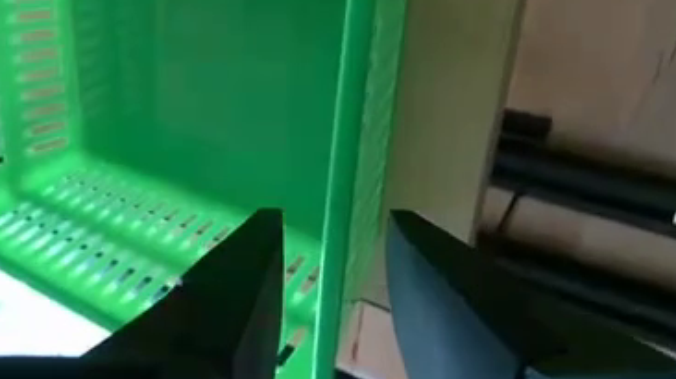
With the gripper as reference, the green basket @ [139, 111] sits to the left.
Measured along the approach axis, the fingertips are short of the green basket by 110 millimeters.
